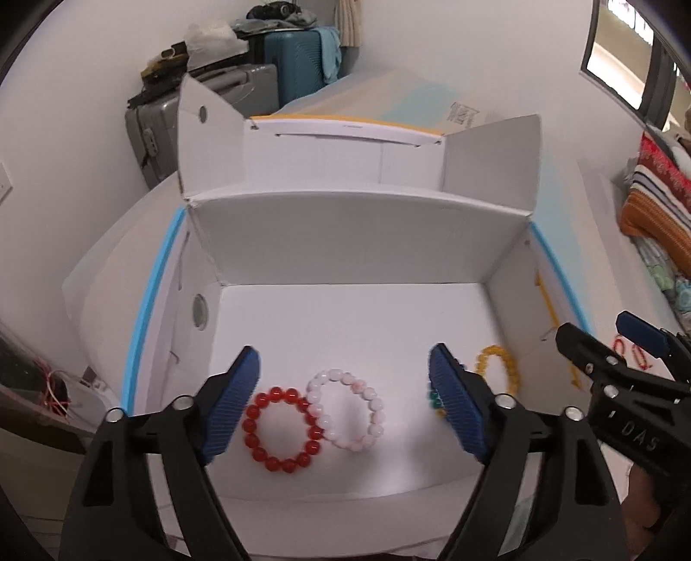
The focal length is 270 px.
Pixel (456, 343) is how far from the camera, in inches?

10.3

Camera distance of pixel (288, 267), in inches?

10.3

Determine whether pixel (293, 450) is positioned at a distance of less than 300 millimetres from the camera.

Yes.

